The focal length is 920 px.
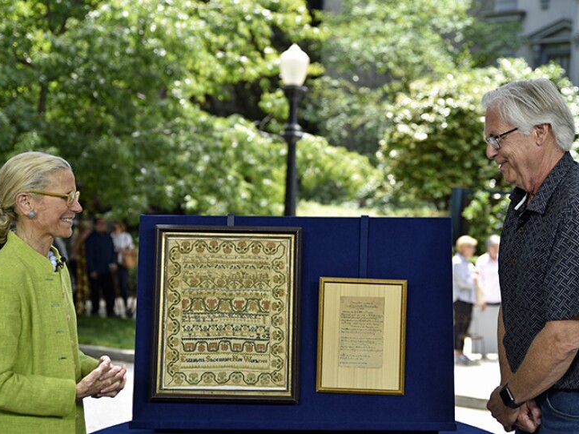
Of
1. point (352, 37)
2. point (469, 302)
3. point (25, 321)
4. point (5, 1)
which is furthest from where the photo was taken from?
point (352, 37)

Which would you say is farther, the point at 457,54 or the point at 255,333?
the point at 457,54

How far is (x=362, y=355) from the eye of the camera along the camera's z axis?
3.13 m

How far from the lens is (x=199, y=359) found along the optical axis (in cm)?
312

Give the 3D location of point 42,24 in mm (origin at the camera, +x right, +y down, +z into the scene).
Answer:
(-4345, -3382, 16170)

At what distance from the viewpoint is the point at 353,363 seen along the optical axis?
312 cm

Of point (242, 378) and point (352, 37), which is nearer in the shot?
point (242, 378)

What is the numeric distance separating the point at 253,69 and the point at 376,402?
15.2 m

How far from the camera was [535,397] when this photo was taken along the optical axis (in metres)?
2.97

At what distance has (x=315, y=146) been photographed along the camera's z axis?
60.3 ft

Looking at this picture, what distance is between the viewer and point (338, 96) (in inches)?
1179

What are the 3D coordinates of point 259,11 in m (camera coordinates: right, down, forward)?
(-0.56, -3.90, 17.42)

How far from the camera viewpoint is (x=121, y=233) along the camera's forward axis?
1825cm

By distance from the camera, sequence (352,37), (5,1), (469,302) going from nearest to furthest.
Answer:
1. (469,302)
2. (5,1)
3. (352,37)

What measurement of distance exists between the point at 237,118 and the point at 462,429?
15124 millimetres

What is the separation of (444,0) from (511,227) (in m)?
26.6

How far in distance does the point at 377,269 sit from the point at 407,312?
0.59 feet

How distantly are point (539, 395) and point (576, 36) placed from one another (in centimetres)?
2499

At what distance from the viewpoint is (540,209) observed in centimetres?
291

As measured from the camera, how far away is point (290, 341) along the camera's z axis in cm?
311

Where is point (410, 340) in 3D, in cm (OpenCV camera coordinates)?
(41, 42, 314)

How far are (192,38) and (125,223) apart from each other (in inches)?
289

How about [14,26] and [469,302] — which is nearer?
[469,302]
